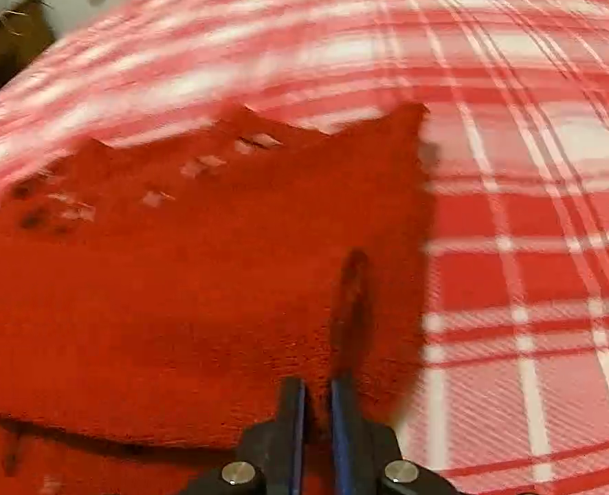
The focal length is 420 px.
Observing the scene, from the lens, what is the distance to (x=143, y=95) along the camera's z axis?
1.315ft

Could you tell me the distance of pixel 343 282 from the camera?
15.2 cm

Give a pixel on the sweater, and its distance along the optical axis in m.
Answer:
(142, 309), 0.172 m

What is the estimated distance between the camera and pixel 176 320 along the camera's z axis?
0.527 ft

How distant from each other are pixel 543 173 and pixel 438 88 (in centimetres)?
11.3

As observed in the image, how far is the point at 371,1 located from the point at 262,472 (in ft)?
1.794

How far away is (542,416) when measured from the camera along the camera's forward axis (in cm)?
12.7

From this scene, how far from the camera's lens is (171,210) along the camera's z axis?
0.237 meters

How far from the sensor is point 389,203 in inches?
7.14

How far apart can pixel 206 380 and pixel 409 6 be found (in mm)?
477

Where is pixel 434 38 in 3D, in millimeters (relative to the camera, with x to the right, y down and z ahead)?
(121, -199, 353)

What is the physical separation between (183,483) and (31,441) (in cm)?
8.8

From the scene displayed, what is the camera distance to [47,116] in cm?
46.7

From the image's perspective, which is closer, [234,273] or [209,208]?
[234,273]

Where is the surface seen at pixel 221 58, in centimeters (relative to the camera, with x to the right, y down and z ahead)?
(-9.0, -20.5, 42.1)

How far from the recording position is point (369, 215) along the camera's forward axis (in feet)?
0.593

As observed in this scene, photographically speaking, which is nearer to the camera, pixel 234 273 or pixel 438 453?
pixel 438 453

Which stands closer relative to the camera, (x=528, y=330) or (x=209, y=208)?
(x=528, y=330)
